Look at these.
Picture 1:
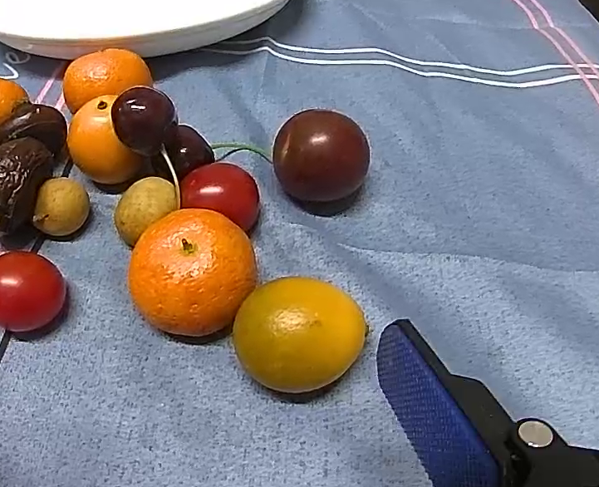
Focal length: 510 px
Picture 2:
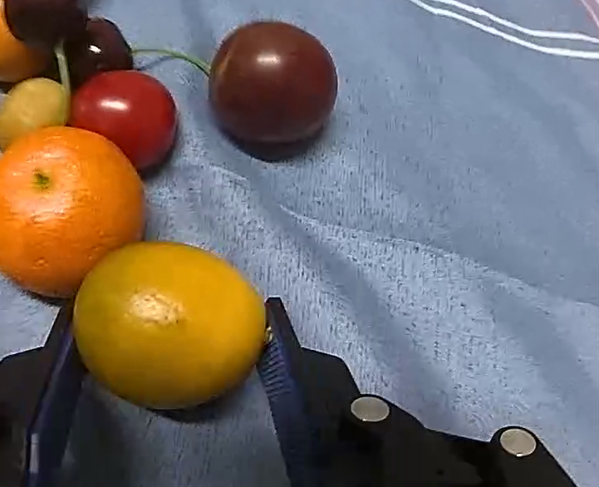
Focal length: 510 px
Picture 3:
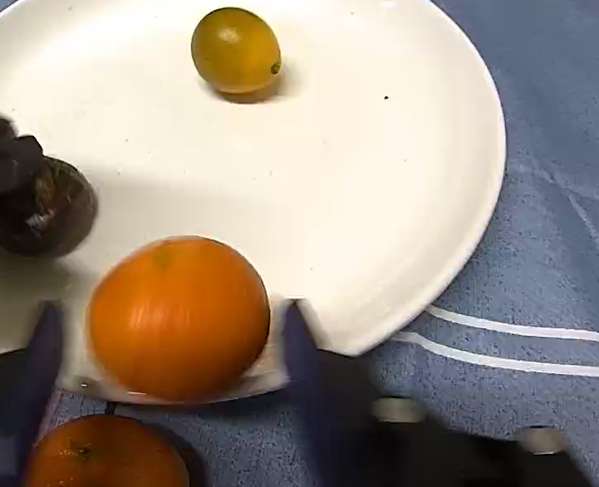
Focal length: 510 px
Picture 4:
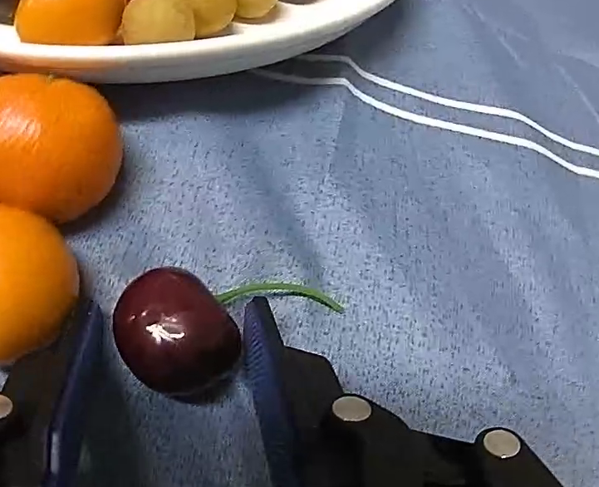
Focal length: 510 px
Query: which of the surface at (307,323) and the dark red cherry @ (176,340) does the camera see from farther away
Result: the surface at (307,323)
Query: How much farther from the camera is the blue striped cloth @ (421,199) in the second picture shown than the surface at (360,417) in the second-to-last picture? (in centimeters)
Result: 8.6cm
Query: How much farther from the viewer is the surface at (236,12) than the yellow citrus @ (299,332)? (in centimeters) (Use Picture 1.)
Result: 11.6cm
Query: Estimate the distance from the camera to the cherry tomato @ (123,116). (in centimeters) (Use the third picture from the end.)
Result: 13.2cm
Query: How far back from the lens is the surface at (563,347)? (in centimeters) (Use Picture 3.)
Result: 16.7cm
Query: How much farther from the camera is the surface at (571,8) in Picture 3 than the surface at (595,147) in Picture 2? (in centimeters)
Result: 7.4cm
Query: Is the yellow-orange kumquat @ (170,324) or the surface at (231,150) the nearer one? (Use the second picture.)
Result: the yellow-orange kumquat @ (170,324)
